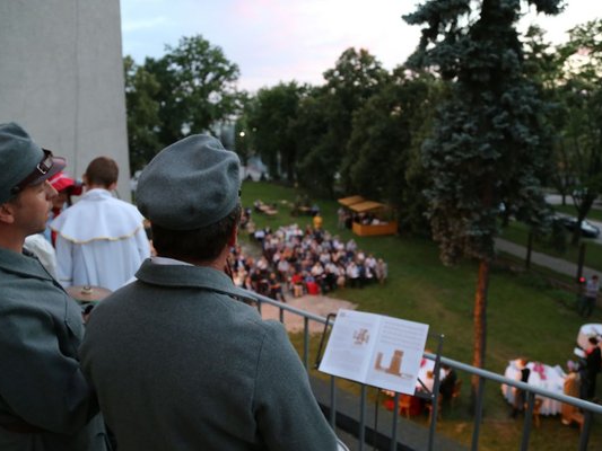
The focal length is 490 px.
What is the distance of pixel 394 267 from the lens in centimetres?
2348

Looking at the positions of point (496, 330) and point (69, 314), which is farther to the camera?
point (496, 330)

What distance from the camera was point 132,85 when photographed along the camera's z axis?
34359 millimetres

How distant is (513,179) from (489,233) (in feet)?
5.57

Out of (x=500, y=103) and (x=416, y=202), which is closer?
(x=500, y=103)

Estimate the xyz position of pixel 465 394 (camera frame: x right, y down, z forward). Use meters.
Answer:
(4.13, 4.23, 12.45)

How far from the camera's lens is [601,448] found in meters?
8.07

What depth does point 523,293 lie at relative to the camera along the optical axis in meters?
19.4

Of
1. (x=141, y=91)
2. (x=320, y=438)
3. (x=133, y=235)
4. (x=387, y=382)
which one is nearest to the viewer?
(x=320, y=438)

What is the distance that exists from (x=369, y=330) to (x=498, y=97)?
39.2 feet

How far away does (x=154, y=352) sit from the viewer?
1199mm

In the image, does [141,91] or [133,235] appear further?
[141,91]

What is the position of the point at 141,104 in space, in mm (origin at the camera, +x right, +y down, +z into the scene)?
(-10857, -8275, 33529)

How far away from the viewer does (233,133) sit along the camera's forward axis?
9.02ft

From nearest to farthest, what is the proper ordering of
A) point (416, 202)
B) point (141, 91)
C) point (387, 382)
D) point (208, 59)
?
point (387, 382) < point (416, 202) < point (141, 91) < point (208, 59)

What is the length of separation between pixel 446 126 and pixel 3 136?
497 inches

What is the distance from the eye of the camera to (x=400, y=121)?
96.6ft

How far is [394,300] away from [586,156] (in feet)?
31.9

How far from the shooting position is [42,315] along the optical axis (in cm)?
160

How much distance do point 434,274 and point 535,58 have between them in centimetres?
1144

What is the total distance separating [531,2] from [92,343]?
13827mm

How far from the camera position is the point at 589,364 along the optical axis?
34.2ft

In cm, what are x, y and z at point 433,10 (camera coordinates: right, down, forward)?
(322, -525, 1211)
